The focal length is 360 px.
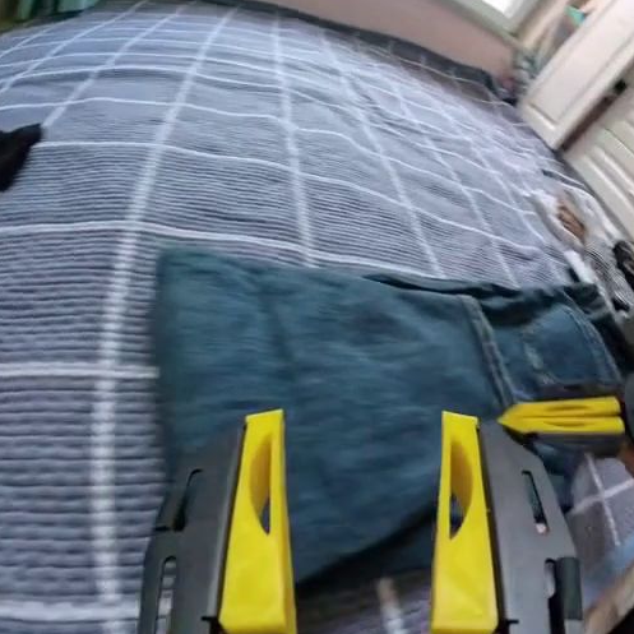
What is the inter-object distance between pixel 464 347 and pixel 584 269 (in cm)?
50.9

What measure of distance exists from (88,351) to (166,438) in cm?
9.6

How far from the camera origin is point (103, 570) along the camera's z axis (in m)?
0.160

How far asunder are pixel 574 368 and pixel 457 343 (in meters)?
0.214

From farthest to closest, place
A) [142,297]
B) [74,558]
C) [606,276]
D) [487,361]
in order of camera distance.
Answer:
[606,276] → [487,361] → [142,297] → [74,558]

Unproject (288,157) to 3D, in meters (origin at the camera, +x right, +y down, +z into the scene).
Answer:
(-0.046, -0.240, 0.528)

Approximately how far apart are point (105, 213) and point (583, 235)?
3.309 feet

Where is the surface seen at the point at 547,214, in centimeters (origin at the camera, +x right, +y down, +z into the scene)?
(59.0, -30.5, 82.7)

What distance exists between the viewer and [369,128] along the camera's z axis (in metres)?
0.751

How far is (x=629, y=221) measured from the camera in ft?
3.536

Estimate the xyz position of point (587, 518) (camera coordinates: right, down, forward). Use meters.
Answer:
(0.334, 0.231, 0.308)

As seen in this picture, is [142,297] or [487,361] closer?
[142,297]

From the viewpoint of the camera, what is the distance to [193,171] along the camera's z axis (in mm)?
431

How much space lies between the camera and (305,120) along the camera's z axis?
0.641 m

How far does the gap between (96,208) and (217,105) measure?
13.52 inches

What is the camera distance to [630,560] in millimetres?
285

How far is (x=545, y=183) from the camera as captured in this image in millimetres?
1092

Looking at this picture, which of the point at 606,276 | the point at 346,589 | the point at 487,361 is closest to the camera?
the point at 346,589

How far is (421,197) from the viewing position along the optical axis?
0.620m

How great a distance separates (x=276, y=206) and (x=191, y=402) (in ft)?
0.955

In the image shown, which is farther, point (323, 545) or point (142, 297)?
point (142, 297)

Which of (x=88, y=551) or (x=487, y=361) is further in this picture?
(x=487, y=361)

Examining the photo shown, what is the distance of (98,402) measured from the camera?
227mm
